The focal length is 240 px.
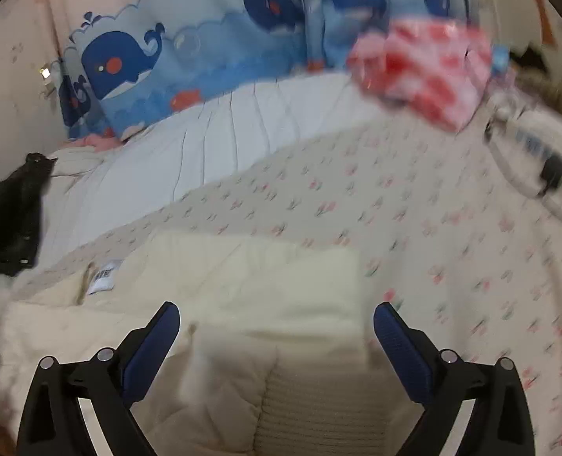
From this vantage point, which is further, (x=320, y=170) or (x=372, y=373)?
(x=320, y=170)

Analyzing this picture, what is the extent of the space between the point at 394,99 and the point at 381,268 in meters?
0.356

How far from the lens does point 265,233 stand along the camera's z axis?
235 mm

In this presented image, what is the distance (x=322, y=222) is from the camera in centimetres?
22.6

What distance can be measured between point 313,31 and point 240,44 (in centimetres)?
21.3

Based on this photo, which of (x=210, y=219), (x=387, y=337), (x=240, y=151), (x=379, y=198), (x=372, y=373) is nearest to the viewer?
(x=387, y=337)

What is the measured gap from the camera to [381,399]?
0.362ft

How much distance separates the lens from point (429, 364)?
60 mm

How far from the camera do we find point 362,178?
25.5cm

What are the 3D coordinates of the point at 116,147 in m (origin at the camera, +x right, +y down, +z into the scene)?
(-0.516, -0.261, 0.605)

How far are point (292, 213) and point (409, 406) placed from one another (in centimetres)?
19.9

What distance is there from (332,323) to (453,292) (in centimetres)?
9.4

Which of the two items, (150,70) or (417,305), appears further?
(150,70)

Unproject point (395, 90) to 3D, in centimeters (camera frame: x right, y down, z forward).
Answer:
(20.6, -24.9, 34.8)

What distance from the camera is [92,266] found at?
11.24 inches

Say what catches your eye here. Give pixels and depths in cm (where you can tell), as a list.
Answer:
- white label (105, 278)
- ribbed knit cuff (308, 412): 11.6 cm

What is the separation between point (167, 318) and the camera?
3.81 inches

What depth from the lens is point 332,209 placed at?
234 mm
